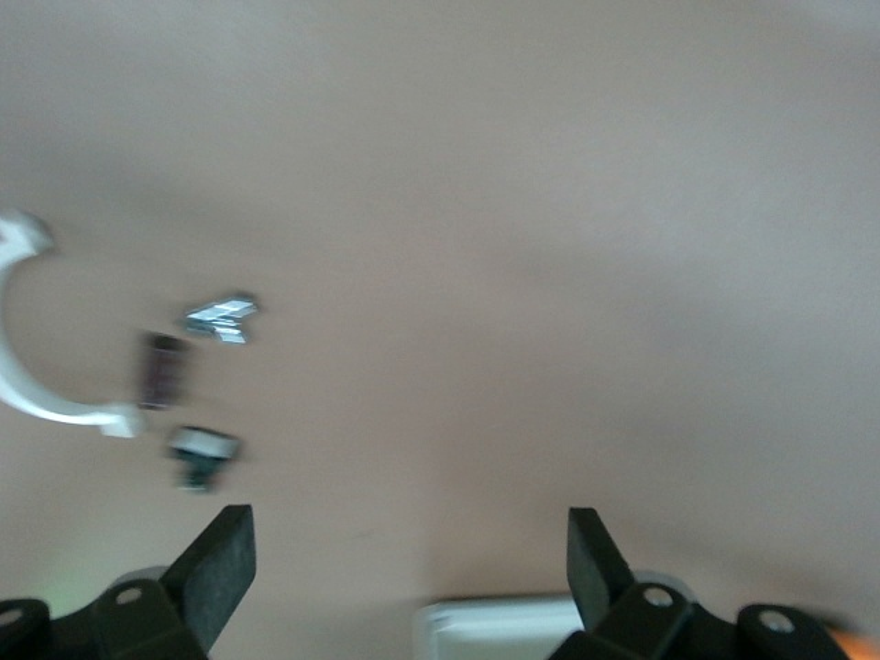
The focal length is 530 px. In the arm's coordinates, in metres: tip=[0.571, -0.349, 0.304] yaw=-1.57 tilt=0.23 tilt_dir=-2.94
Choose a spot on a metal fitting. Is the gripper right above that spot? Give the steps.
Metal fitting: pixel (220, 318)
Spot straight below the gripper: (413, 297)
Error right in the picture ≈ -0.161 m
Error up in the picture ≈ -0.010 m
Picture right, in the arm's axes = (cos(yaw), sin(yaw)) = (cos(-1.57), sin(-1.57)) = (0.001, -1.000)
Picture up, in the arm's axes = (-sin(yaw), cos(yaw)) = (1.000, 0.001)
Move = error right * picture right + error up * picture up = -0.161 * (0.001, -1.000) + (-0.010) * (1.000, 0.001) = (-0.010, 0.161) m
New position = tip + move = (0.571, -0.349) + (-0.010, 0.161) = (0.561, -0.188) m
Distance to move = sqrt((-0.010)^2 + 0.161^2) = 0.161 m
Lined up (within 0.02 m)? 0.161 >= 0.02, so no
